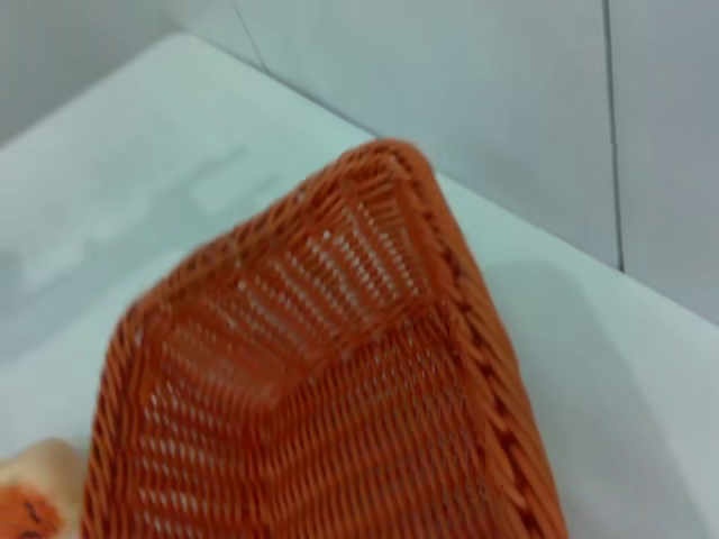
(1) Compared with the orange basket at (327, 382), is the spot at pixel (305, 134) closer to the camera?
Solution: no
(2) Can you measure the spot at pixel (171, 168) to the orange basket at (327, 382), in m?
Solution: 0.287 metres
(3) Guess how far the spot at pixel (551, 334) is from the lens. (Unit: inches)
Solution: 14.9 inches
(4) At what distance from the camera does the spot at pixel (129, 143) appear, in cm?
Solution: 64.4 centimetres
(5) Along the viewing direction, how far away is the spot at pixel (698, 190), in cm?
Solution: 29.8 centimetres
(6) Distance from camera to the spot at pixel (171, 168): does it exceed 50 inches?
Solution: no
